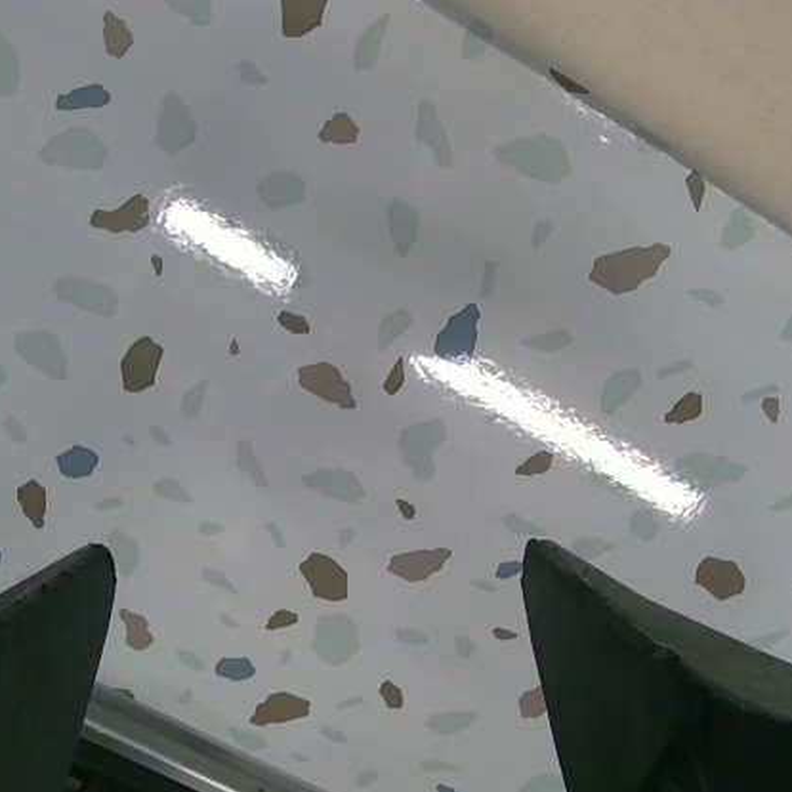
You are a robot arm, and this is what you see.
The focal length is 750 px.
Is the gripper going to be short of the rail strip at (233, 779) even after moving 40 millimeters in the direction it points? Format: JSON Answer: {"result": false}
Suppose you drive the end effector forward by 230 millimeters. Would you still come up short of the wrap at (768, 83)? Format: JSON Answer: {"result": false}
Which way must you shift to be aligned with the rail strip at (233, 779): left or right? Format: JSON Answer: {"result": "left"}
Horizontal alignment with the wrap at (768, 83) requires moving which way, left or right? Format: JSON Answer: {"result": "right"}
